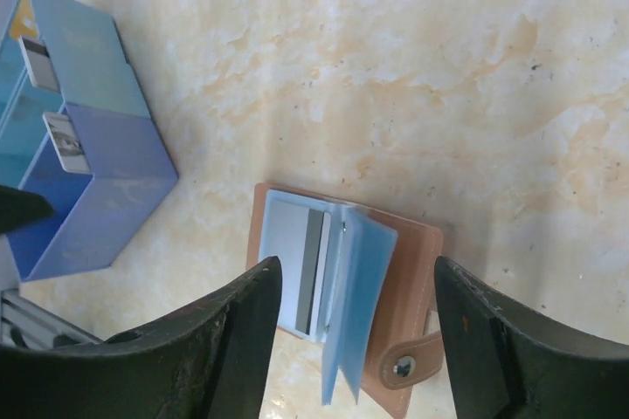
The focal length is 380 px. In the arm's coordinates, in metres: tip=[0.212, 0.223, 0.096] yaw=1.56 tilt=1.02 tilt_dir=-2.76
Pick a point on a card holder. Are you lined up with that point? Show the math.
Card holder: pixel (390, 333)
Where the gripper would land if it went straight down: (415, 255)
Error right in the image ≈ -0.011 m
Error up in the image ≈ -0.040 m
Image right, in the arm's axes = (cos(yaw), sin(yaw)) = (cos(1.56), sin(1.56)) = (0.011, 1.000)
Image up, in the arm's axes = (-sin(yaw), cos(yaw)) = (-1.000, 0.011)
Move = error right × image right + error up × image up = -0.011 × (0.011, 1.000) + (-0.040) × (-1.000, 0.011) = (0.040, -0.011) m
Goal = tip + move = (0.212, 0.223) + (0.040, -0.011) = (0.252, 0.212) m
Distance to move = √(0.040² + (-0.011)²) = 0.041 m
Lined up (within 0.02 m)? 0.041 ≥ 0.02, so no
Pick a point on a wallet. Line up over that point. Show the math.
Wallet: pixel (361, 252)
Where the gripper would land if it went straight down: (415, 255)
Error right in the image ≈ -0.021 m
Error up in the image ≈ 0.002 m
Image right, in the arm's axes = (cos(yaw), sin(yaw)) = (cos(1.56), sin(1.56)) = (0.011, 1.000)
Image up, in the arm's axes = (-sin(yaw), cos(yaw)) = (-1.000, 0.011)
Move = error right × image right + error up × image up = -0.021 × (0.011, 1.000) + 0.002 × (-1.000, 0.011) = (-0.002, -0.021) m
Goal = tip + move = (0.212, 0.223) + (-0.002, -0.021) = (0.210, 0.202) m
Distance to move = √((-0.002)² + (-0.021)²) = 0.021 m
Lined up before moving (within 0.02 m)? 0.021 ≥ 0.02, so no
